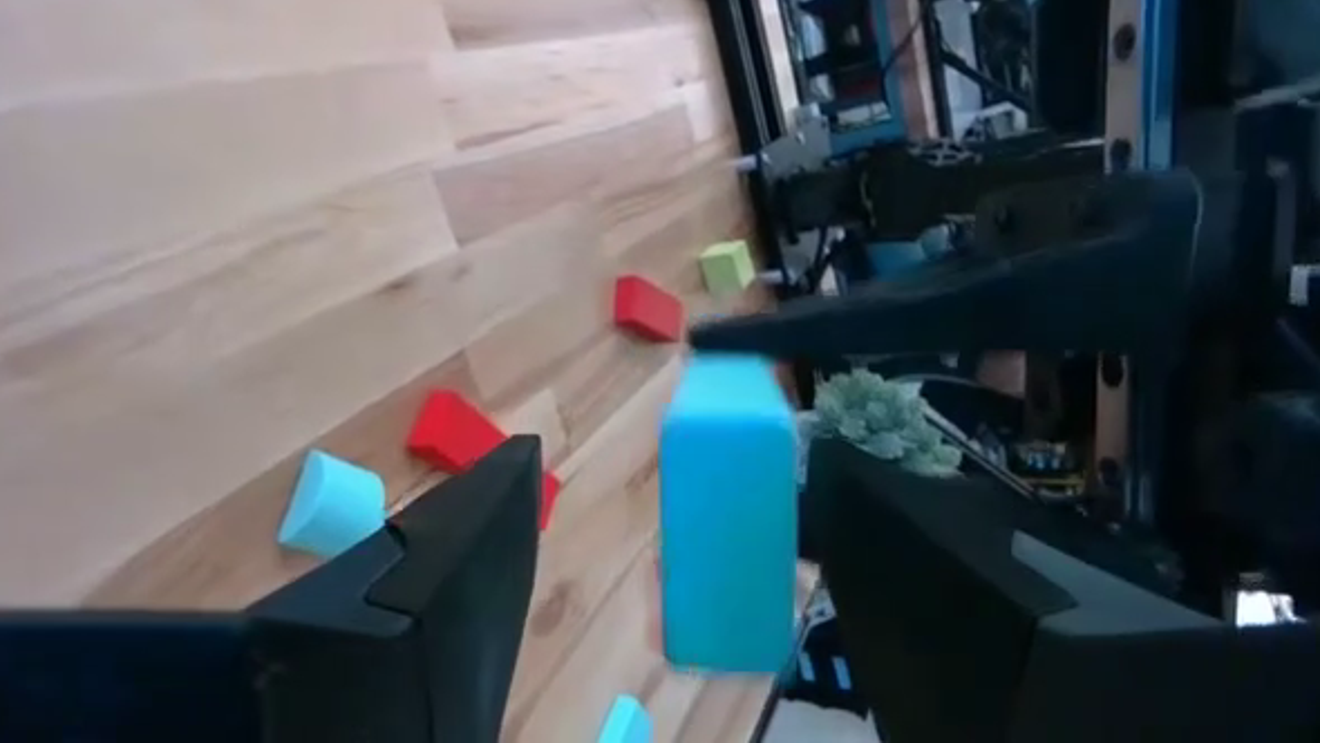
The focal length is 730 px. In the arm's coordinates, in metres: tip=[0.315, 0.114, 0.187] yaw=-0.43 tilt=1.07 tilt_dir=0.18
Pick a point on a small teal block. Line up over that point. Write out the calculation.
Small teal block: at (336, 500)
Where the gripper would land: (110, 477)
Error right in the picture ≈ 0.070 m
Error up in the picture ≈ -0.007 m
Picture right, in the arm's axes = (cos(yaw), sin(yaw)) = (cos(-0.43), sin(-0.43)) = (0.909, -0.417)
Picture up, in the arm's axes = (-sin(yaw), cos(yaw)) = (0.417, 0.909)
Move = error right · picture right + error up · picture up = 0.070 · (0.909, -0.417) + (-0.007) · (0.417, 0.909) = (0.061, -0.036) m
Target = tip + move = (0.315, 0.114) + (0.061, -0.036) = (0.376, 0.078) m
Distance to move = √(0.061² + (-0.036)²) = 0.071 m
Lined up already (within 0.02 m)? 0.071 ≥ 0.02, so no
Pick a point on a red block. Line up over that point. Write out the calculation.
Red block: at (455, 437)
Where the gripper would land: (110, 477)
Error right in the picture ≈ 0.130 m
Error up in the picture ≈ 0.018 m
Picture right, in the arm's axes = (cos(yaw), sin(yaw)) = (cos(-0.43), sin(-0.43)) = (0.909, -0.417)
Picture up, in the arm's axes = (-sin(yaw), cos(yaw)) = (0.417, 0.909)
Move = error right · picture right + error up · picture up = 0.130 · (0.909, -0.417) + 0.018 · (0.417, 0.909) = (0.126, -0.038) m
Target = tip + move = (0.315, 0.114) + (0.126, -0.038) = (0.441, 0.076) m
Distance to move = √(0.126² + (-0.038)²) = 0.132 m
Lined up already (within 0.02 m)? 0.132 ≥ 0.02, so no
